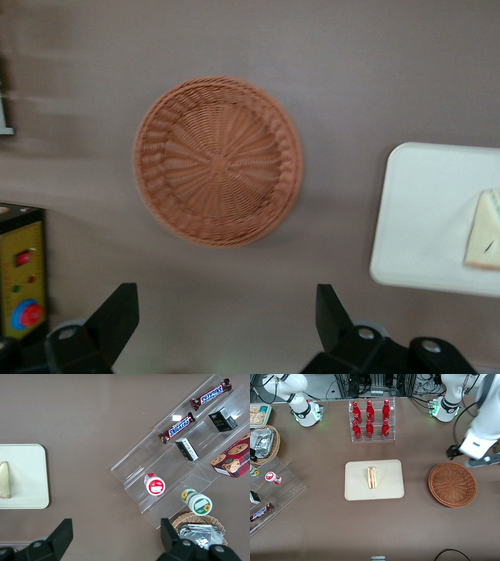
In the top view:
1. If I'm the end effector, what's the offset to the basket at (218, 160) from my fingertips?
Left 1.8 inches, up 1.7 inches and forward 15.9 inches.
